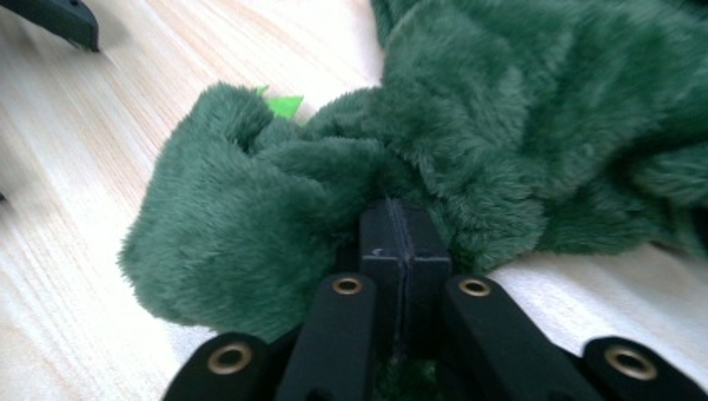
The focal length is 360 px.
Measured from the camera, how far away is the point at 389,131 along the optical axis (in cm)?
8.6

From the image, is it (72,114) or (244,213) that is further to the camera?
(72,114)

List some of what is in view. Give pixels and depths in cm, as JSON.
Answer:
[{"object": "plush toy", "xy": [501, 126], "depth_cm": 9.4}]

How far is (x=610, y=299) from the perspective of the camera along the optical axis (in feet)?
0.358

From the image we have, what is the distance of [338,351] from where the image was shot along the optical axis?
0.053 metres

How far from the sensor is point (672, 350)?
103mm

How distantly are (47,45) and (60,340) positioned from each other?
150 mm

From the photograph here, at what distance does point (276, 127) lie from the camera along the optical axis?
0.099 meters

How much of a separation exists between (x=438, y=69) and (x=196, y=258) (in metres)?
0.078

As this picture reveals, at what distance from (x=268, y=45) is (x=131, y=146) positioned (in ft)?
0.241

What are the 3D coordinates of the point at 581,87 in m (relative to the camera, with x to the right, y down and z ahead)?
(0.056, -0.028, 0.089)

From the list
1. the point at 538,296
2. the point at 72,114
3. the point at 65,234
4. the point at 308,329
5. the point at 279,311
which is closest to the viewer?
the point at 308,329

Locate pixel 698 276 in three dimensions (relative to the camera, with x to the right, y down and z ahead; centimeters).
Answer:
(10.4, 2.3, 10.9)

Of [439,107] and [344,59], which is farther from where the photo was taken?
[344,59]

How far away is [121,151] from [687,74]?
18.4cm

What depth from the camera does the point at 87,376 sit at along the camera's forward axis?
0.116m

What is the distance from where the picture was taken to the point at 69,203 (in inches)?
5.64

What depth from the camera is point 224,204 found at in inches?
3.84
